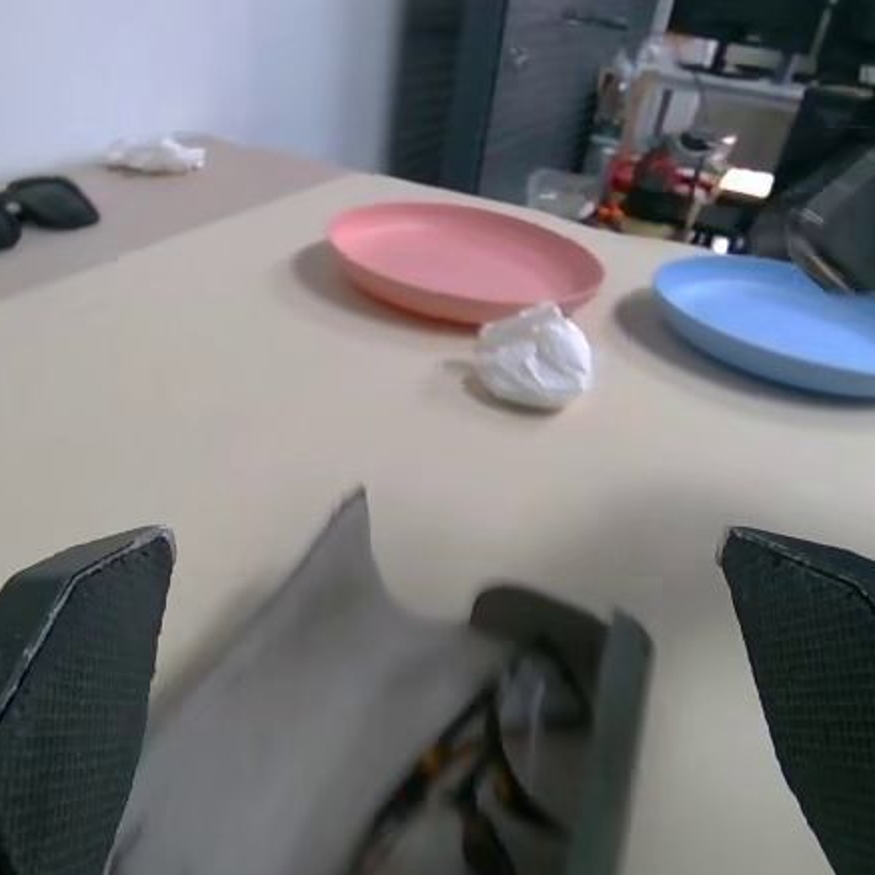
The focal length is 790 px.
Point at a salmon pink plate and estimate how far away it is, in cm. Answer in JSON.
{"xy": [429, 245], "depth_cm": 58.7}
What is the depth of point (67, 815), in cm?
6.9
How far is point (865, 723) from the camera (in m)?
0.07
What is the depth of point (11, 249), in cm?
52.4
